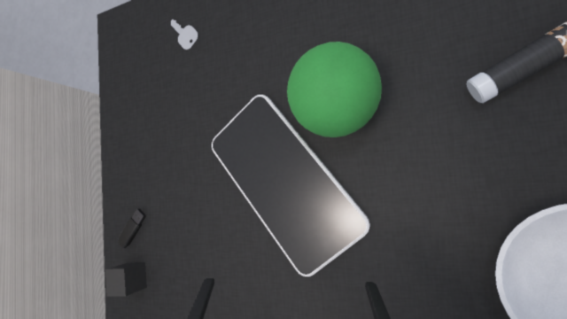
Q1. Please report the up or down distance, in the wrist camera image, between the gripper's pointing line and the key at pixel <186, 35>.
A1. Up: 12.0 centimetres

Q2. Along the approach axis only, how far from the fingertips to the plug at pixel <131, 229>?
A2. 14.8 centimetres

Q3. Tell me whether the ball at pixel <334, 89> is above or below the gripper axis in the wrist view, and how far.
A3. Up: 8.6 centimetres

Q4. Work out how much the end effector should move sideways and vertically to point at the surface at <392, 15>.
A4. Right: 7.9 centimetres; up: 13.3 centimetres

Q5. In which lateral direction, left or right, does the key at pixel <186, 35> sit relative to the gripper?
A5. Left

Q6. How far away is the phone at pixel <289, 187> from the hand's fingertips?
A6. 10.9 centimetres

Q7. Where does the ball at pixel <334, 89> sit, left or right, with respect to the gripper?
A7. Right

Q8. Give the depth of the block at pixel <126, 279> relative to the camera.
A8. 29.9 centimetres

